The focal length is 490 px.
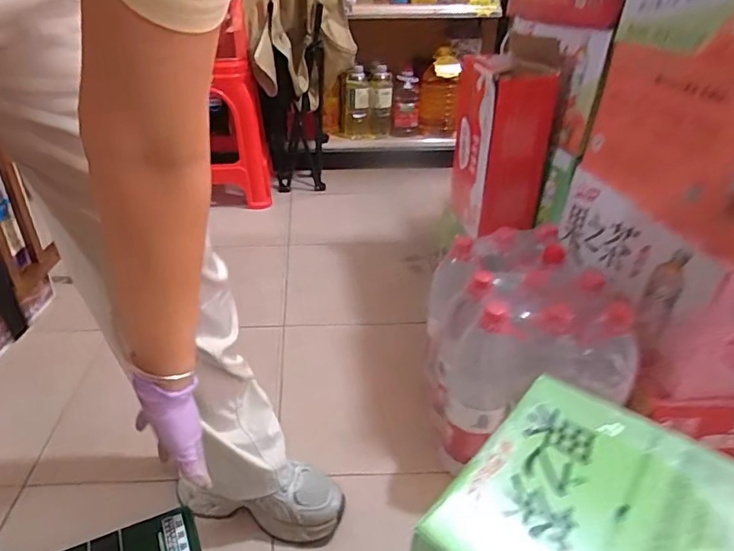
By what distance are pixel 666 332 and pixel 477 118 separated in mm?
572

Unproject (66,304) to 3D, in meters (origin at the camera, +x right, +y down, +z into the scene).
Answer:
(-0.686, 0.066, 1.069)

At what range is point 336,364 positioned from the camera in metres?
1.065

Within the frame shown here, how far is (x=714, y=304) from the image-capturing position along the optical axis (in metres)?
0.679

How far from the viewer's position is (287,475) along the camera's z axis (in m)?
0.699

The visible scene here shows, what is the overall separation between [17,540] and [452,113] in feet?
7.540

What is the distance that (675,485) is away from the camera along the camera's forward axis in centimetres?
45.0

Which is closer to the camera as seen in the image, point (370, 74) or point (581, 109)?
point (581, 109)

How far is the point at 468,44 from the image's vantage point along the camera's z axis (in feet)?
7.950

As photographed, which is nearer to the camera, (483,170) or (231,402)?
(231,402)

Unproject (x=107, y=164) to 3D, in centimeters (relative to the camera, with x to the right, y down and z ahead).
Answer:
(-17.8, -7.6, 32.3)

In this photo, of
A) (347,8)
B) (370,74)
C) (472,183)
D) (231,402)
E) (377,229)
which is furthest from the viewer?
(370,74)

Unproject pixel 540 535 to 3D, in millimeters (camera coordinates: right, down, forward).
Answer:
(136, 206, 404)

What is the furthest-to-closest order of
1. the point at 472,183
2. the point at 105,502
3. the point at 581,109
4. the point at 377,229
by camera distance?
1. the point at 377,229
2. the point at 472,183
3. the point at 581,109
4. the point at 105,502

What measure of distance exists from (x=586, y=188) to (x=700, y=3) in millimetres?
316

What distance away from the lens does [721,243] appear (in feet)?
2.443

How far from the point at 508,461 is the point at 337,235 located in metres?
1.377

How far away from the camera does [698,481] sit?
459 millimetres

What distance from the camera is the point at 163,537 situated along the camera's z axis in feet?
1.694

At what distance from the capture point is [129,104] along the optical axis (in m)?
0.297

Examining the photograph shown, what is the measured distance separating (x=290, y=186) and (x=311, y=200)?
0.362 ft

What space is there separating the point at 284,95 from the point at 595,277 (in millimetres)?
1288

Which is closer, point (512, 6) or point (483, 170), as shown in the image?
point (483, 170)
